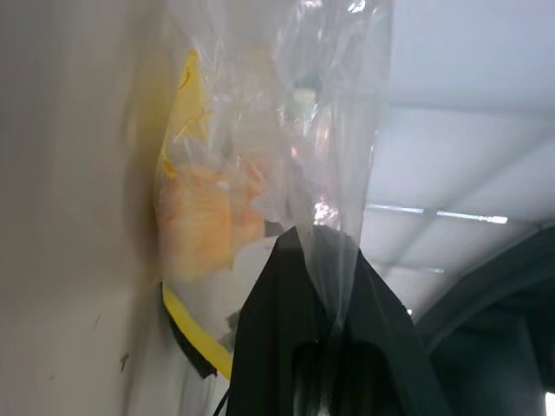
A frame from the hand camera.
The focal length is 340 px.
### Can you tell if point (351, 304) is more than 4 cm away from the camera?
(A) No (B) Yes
(B) Yes

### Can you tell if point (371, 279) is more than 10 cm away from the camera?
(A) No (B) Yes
(A) No

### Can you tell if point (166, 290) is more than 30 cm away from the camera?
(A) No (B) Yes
(A) No

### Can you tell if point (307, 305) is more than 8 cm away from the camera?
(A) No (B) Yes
(A) No

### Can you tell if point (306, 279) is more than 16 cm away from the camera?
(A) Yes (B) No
(B) No

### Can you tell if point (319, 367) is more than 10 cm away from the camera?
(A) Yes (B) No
(B) No

